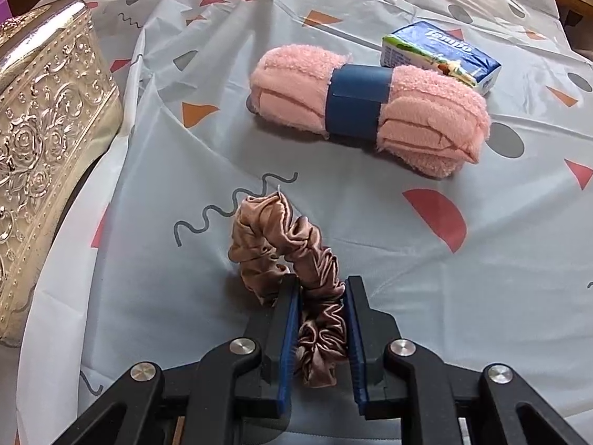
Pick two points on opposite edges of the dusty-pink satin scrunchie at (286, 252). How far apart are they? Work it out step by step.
Physical size ≈ 6.3 cm
Opposite edges: (245, 198), (344, 359)
Size in pixels = sqrt((344 - 245)^2 + (359 - 198)^2) = 189 px
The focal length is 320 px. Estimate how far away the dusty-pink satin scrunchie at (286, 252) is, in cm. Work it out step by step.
Depth = focal length * physical size / size in pixels = 320 * 6.3 / 189 = 10.7 cm
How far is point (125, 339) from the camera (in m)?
0.11
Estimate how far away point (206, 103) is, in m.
0.20
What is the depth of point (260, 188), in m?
0.16
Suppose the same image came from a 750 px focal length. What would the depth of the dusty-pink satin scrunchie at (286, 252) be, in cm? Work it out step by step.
Depth = focal length * physical size / size in pixels = 750 * 6.3 / 189 = 25.0 cm
